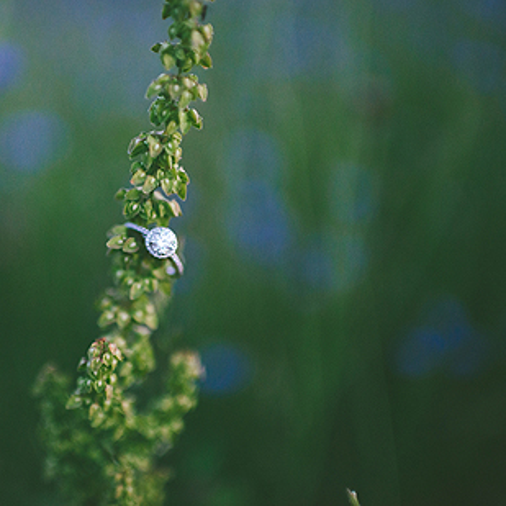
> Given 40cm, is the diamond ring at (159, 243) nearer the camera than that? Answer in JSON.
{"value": true}
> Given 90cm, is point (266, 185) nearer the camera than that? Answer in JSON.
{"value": true}
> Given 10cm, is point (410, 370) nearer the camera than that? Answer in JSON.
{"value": false}
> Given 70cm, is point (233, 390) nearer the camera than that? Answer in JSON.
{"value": true}
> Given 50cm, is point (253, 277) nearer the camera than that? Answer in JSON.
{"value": true}
